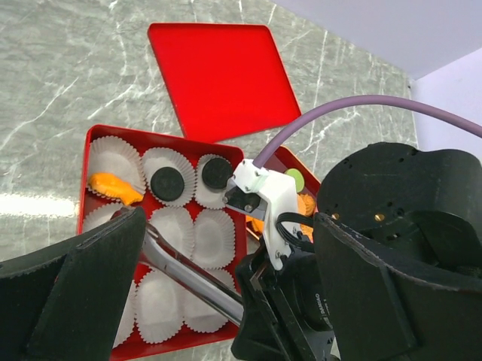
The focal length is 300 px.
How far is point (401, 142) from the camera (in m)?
0.757
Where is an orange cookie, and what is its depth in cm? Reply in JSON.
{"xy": [114, 187], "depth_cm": 34.7}
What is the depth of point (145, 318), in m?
0.343
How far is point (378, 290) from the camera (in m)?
0.079
